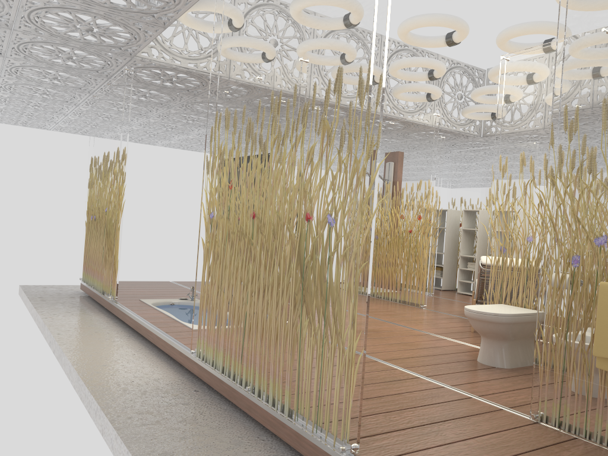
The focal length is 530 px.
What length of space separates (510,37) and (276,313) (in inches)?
160

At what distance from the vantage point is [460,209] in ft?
31.8

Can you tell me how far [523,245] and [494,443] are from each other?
7.35ft

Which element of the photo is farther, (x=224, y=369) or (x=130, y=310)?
(x=130, y=310)

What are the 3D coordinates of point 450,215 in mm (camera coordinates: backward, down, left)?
(-9527, -220, -2648)

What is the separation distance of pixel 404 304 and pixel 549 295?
447 cm

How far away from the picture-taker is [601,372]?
101 inches

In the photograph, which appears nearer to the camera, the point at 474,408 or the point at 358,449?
the point at 358,449

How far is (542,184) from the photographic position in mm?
4253

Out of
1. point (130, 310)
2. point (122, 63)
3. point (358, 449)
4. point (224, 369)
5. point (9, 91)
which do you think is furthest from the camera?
point (9, 91)

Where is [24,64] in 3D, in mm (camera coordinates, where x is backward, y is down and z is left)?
(-6738, -2093, 3575)

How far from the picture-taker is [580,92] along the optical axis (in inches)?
108

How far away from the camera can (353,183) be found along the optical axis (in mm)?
2279

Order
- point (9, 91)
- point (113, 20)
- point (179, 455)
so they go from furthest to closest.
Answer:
point (9, 91) → point (113, 20) → point (179, 455)

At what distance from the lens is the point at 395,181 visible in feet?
24.8

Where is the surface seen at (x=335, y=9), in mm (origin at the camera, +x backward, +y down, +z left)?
(-2475, -1028, -147)

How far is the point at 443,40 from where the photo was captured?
5566 mm

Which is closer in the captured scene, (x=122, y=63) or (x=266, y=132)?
(x=266, y=132)

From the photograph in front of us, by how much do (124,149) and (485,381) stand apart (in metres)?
4.42

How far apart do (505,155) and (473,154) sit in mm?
5178

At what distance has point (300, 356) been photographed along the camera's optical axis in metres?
2.55

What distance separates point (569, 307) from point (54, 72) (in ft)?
22.6

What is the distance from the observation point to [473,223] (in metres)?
9.35
